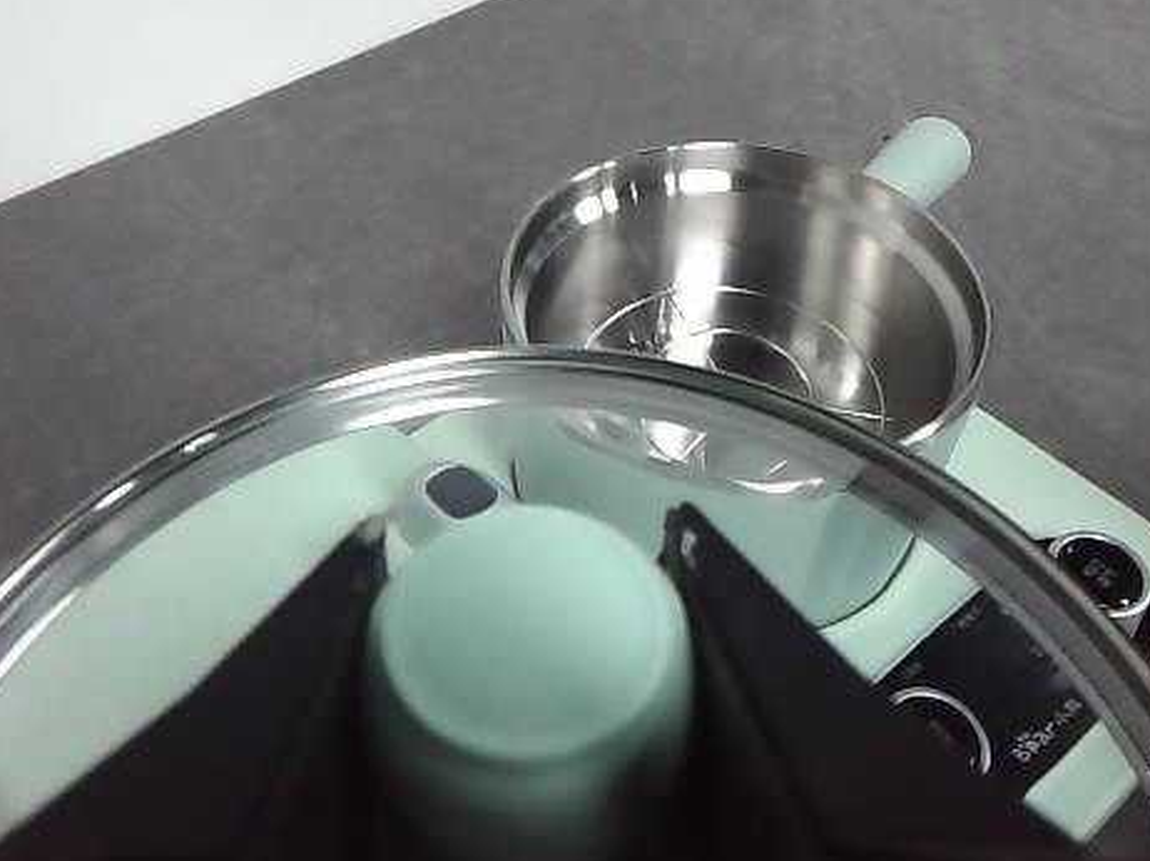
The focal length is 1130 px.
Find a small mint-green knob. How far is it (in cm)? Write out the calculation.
Location: (526, 680)
Edges: (364, 690), (693, 690)
Apparent size = 693 - 364 = 329 px
Real size ≈ 2.8 cm
Depth = focal length × real size / apparent size = 1130 × 2.8 / 329 = 9.6 cm
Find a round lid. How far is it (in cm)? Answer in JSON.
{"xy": [533, 628], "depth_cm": 9.8}
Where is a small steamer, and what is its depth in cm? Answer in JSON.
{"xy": [745, 292], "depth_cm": 43.4}
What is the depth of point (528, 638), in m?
0.097
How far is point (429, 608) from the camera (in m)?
0.099
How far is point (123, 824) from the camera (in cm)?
7.0
